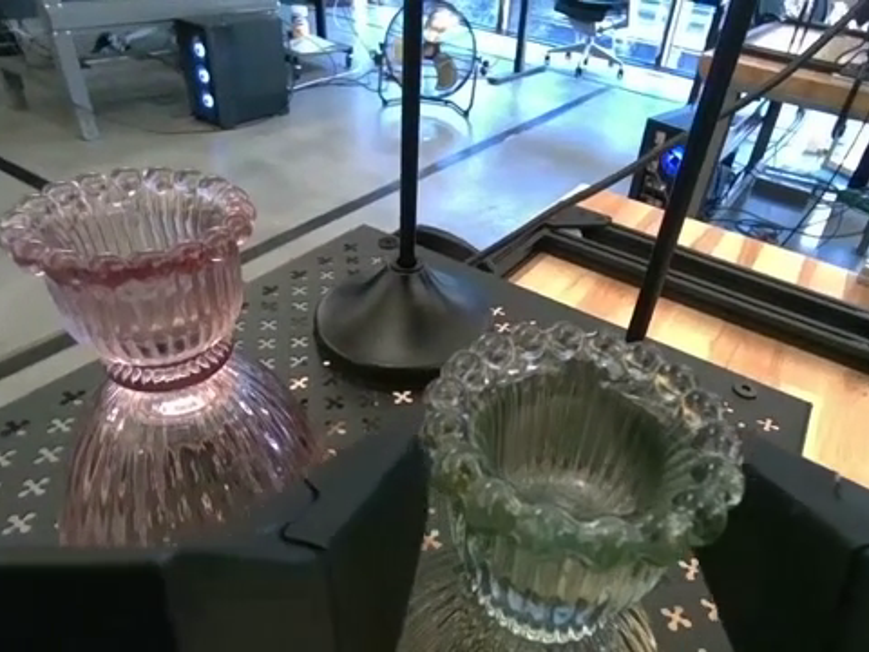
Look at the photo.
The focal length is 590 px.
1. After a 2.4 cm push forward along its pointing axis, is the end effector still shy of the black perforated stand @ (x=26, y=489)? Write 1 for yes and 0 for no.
1
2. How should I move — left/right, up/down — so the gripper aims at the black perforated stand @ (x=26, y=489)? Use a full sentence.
Centering the claw on the black perforated stand @ (x=26, y=489) means moving it 14.0 cm to the left and 4.0 cm down.
